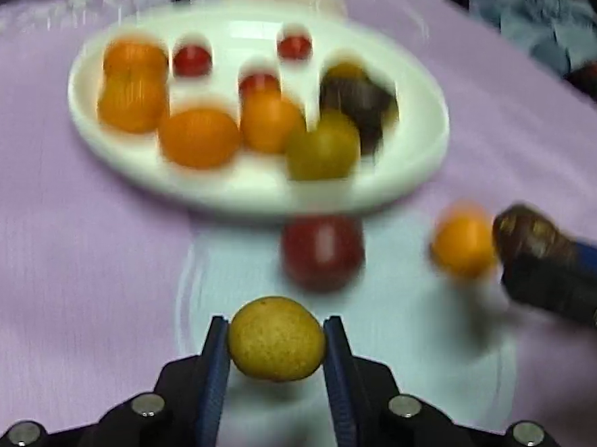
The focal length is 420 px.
(1) Could you tell me the width of the red tomato at pixel (321, 248) in millimeters? Roughly is fine. Use a full sentence.
Solution: Edge to edge, the red tomato at pixel (321, 248) spans 35 millimetres.
(2) Pick the nearer of the cherry tomato at pixel (294, 47) and the red tomato at pixel (321, 248). Use a full sentence.
Solution: Looking at the cherry tomato at pixel (294, 47) and the red tomato at pixel (321, 248), what sits nearer the lens is the red tomato.
(3) Along the viewing direction, how far away is the white oval plate at pixel (242, 32) in millimeters? Roughly is fine. Use a full sentence.
Solution: The white oval plate at pixel (242, 32) lies at roughly 341 millimetres from the camera.
(4) If you stretched a string from the white oval plate at pixel (242, 32) straight to the cherry tomato at pixel (294, 47), how long would it be in millimeters? Roughly is fine. Use a full sentence.
Solution: In the real scene, the white oval plate at pixel (242, 32) and the cherry tomato at pixel (294, 47) are separated by 60 millimetres, point to point.
